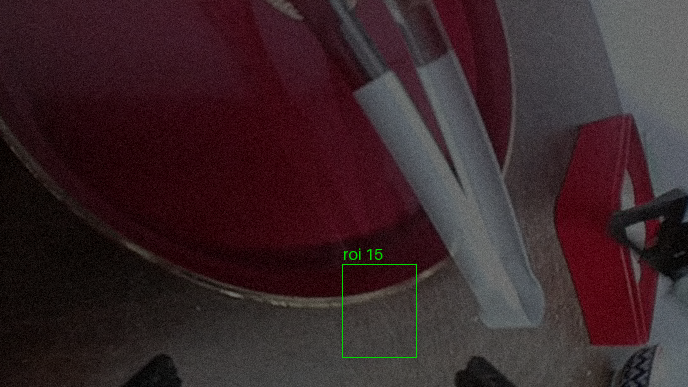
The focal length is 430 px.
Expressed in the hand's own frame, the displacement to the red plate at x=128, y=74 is 65 mm left, 59 mm up and 69 mm forward.
